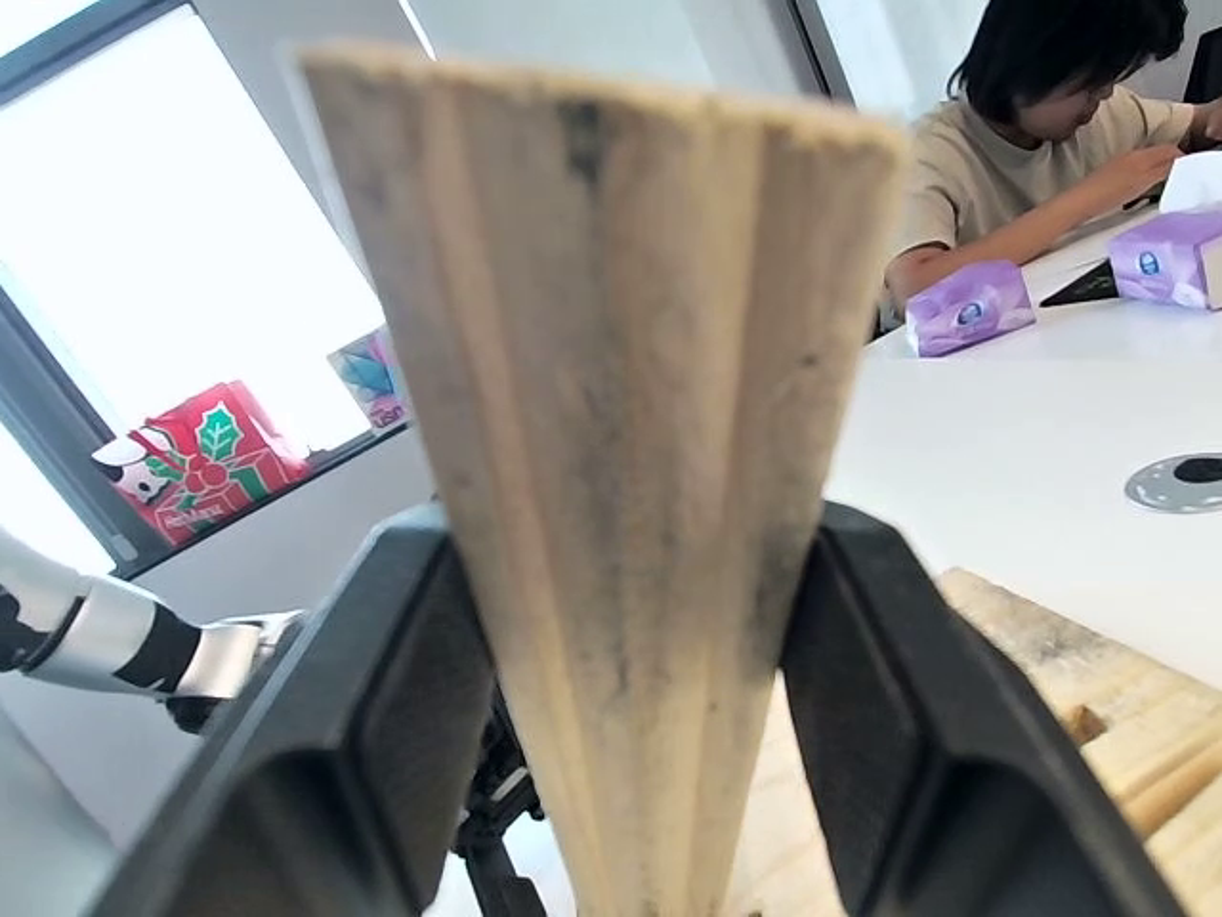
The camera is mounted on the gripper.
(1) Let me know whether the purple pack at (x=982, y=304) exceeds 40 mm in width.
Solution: yes
